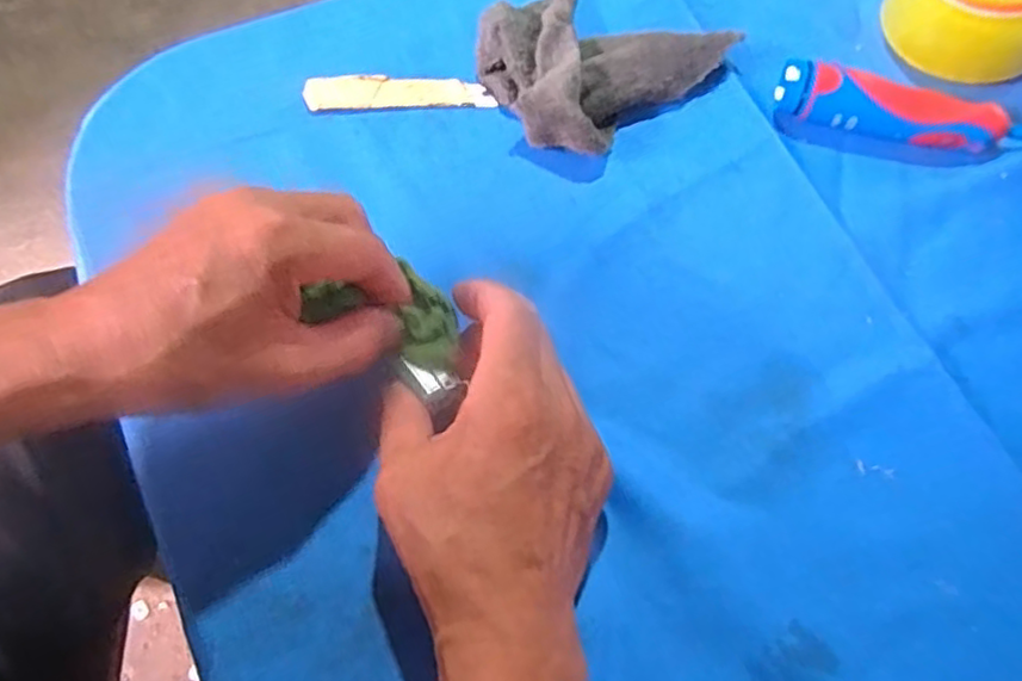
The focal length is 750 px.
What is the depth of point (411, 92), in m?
0.445
